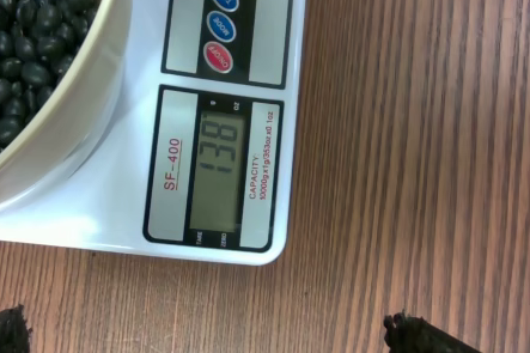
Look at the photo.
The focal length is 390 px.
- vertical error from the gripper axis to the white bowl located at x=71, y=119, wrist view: 46 mm up
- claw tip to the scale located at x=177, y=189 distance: 82 mm
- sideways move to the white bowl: 37 mm left
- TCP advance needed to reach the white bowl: 27 mm
